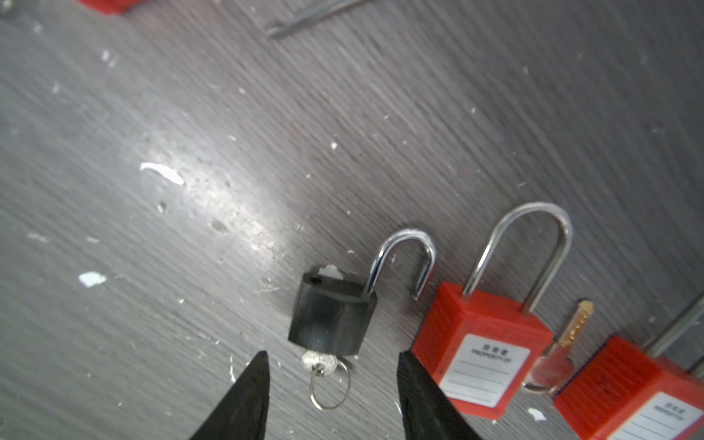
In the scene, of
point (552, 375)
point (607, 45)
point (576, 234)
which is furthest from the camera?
point (552, 375)

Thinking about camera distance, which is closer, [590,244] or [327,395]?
[590,244]

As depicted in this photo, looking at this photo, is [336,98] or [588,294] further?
[588,294]

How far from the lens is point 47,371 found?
0.414 feet

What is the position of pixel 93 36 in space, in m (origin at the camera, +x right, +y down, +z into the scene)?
(-0.079, -0.057, 0.081)

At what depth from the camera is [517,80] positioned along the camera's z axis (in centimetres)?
8.4

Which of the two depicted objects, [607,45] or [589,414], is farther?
[589,414]

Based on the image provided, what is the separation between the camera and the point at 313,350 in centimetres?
10.4

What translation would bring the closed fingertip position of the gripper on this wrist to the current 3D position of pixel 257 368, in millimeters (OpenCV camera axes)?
(-25, -5, -13)

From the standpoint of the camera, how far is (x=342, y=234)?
0.101 metres

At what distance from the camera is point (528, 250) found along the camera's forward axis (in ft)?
0.340

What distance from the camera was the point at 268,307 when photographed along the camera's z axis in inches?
4.44

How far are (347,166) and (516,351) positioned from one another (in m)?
0.093

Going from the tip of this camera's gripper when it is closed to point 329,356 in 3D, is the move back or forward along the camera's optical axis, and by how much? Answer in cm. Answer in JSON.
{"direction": "forward", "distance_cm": 2.2}

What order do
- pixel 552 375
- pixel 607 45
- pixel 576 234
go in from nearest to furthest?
pixel 607 45 < pixel 576 234 < pixel 552 375

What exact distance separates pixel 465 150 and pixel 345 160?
0.044 metres

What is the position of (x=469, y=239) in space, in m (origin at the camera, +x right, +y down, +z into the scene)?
(0.055, 0.007, 0.102)

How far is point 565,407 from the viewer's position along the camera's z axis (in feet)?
0.404

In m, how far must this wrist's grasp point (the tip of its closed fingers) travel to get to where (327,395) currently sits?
0.050

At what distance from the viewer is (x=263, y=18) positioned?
0.079 metres

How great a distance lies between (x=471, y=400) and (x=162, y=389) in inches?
5.93

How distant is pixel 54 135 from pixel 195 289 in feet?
0.242

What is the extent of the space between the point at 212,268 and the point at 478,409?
0.127 meters

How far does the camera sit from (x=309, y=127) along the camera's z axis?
8.9 cm

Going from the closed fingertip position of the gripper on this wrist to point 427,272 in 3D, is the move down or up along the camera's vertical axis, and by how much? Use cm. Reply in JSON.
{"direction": "up", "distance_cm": 3.0}

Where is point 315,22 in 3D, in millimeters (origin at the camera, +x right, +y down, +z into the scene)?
(-7, -60, 79)

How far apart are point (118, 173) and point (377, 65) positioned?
0.103 metres
